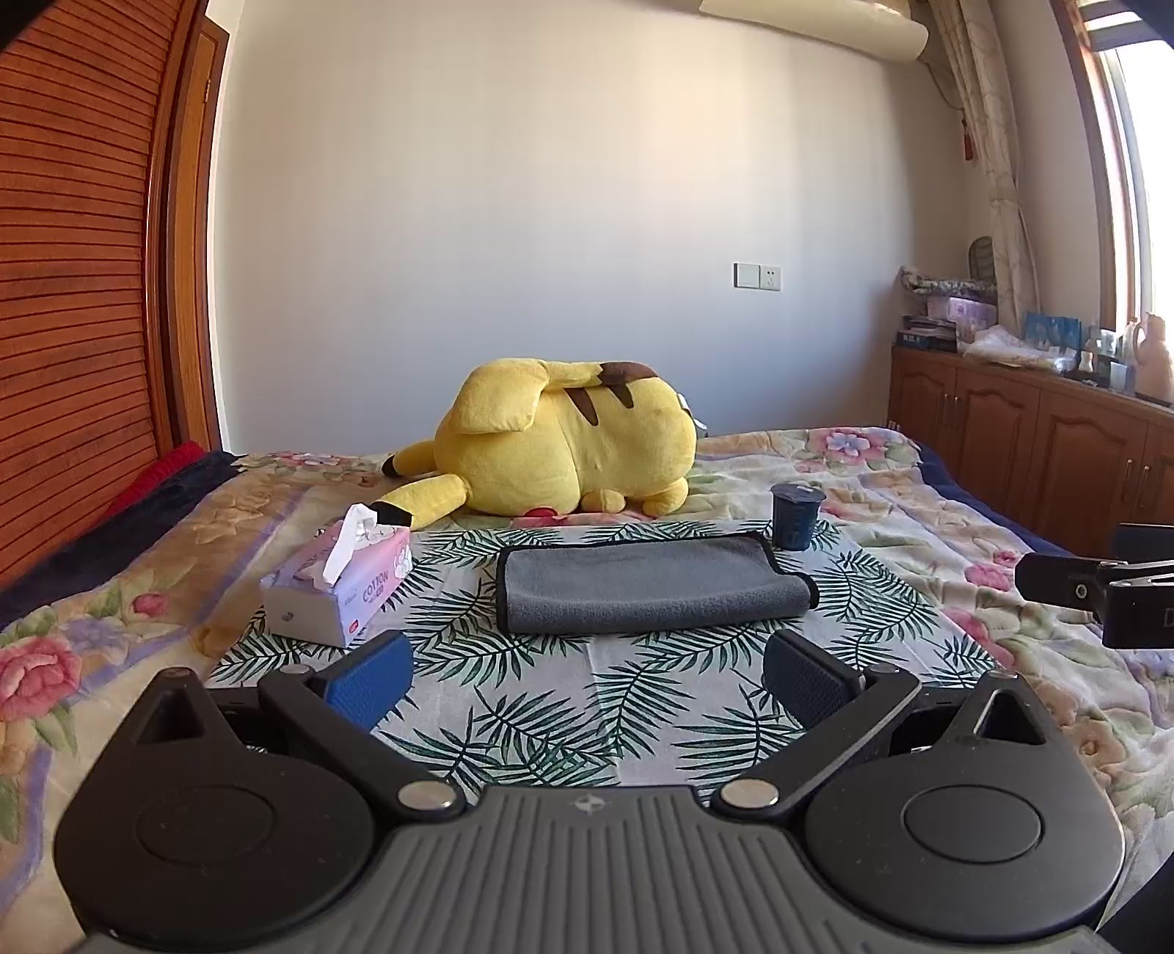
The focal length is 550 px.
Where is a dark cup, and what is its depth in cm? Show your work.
Pixel: (797, 505)
Opposite edges: (798, 484), (798, 550)
Size in pixels = 550 - 484 = 66 px
Real size ≈ 7.8 cm
Distance from the camera = focal length · real size / size in pixels = 550 · 7.8 / 66 = 65.0 cm
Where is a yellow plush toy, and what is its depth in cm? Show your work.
Pixel: (532, 432)
Opposite edges: (532, 359), (540, 507)
Size in pixels = √((540 - 532)² + (507 - 359)²) = 148 px
Real size ≈ 21.1 cm
Distance from the camera = focal length · real size / size in pixels = 550 · 21.1 / 148 = 78.4 cm
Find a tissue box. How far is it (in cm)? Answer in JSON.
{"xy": [299, 610], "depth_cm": 40.6}
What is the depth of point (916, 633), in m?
0.434
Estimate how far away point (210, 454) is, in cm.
80.3
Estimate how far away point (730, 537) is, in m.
0.619
